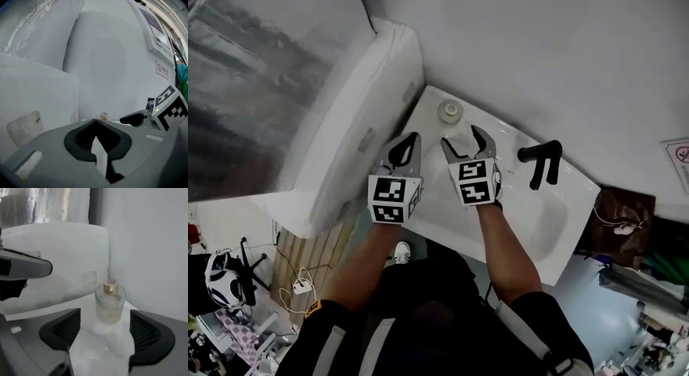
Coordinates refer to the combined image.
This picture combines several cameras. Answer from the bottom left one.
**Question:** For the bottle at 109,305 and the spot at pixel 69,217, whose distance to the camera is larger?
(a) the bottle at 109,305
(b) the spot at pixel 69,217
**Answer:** (b)

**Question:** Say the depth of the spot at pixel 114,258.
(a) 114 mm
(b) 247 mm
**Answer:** (b)

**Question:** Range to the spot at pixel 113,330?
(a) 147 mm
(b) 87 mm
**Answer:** (a)

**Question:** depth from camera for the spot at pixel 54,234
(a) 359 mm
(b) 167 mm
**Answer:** (b)

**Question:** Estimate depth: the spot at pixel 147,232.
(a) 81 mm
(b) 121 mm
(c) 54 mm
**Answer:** (b)

